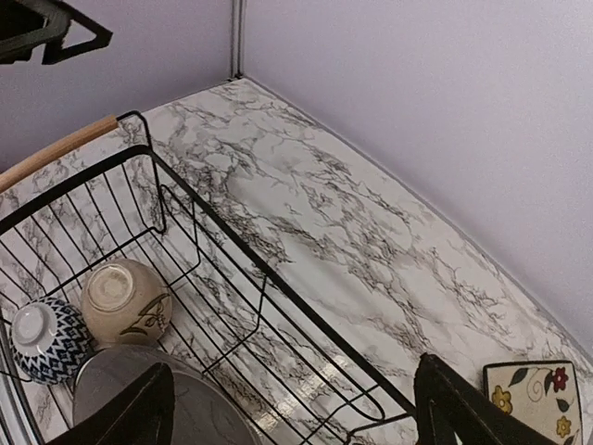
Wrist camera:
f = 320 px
1. If we only count the gripper's forward direction, how far is the patterned bowl at (x=50, y=336) from the fingertips?
A) 5 inches B) 11 inches
A
2. what in-plane offset gets the end effector aligned with the grey plate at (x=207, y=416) in the wrist cam view
A) 3 inches left, 7 inches down B) 3 inches left, 7 inches up C) 3 inches right, 7 inches up D) 3 inches right, 7 inches down
A
3. Is the beige bowl at (x=126, y=298) inside 20 inches of the manipulator's finger tips?
A) Yes B) No
A
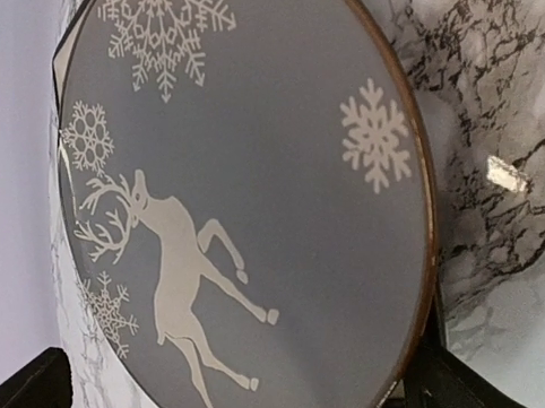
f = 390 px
4. If we only count the gripper's forward direction, how far is the grey plate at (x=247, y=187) from the fingertips?
A) 4 inches B) 2 inches
B
5. what in-plane offset gets the end effector aligned with the grey plate in the wrist cam view
A) 0 inches right, 1 inch down B) 0 inches right, 1 inch up
B
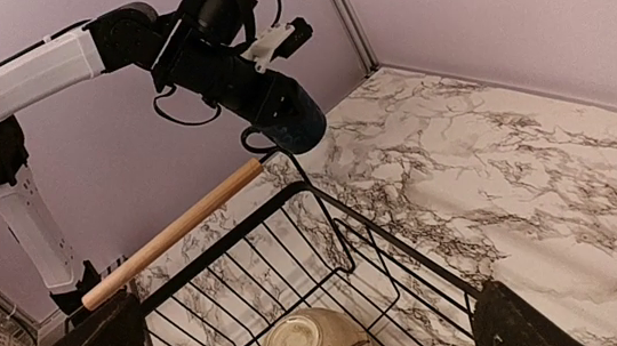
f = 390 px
6. If we only count the gripper's forward direction, how far is the handle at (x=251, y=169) from the fingertips?
A) 17 inches B) 39 inches C) 11 inches D) 26 inches
C
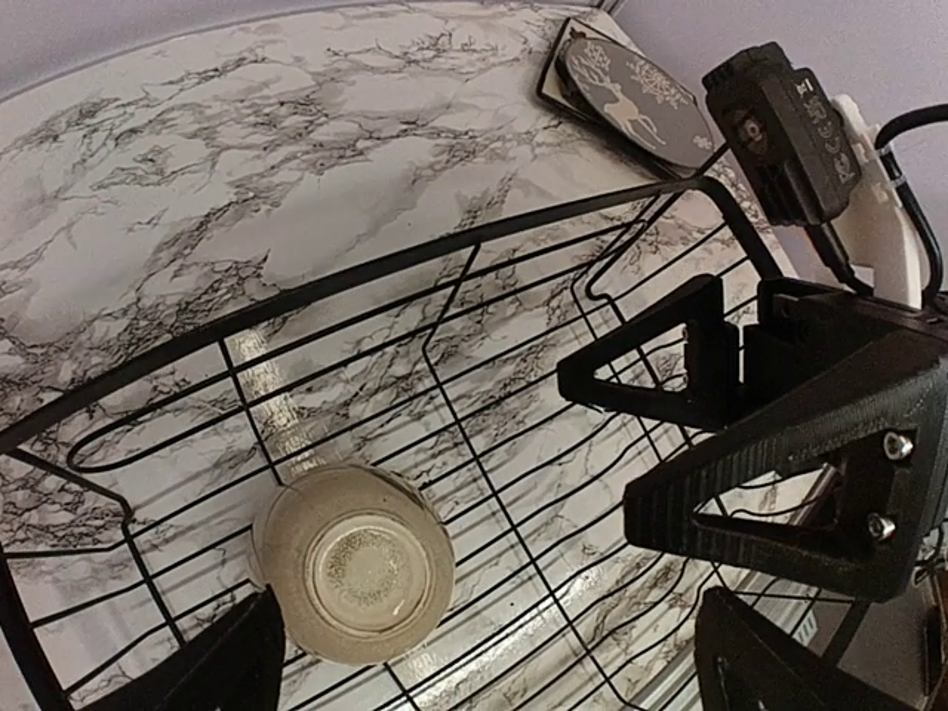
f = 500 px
7. If we only count the gripper's forward direction, how far is the beige bowl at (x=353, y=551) from the fingertips?
A) 4 inches B) 1 inch C) 2 inches D) 8 inches
A
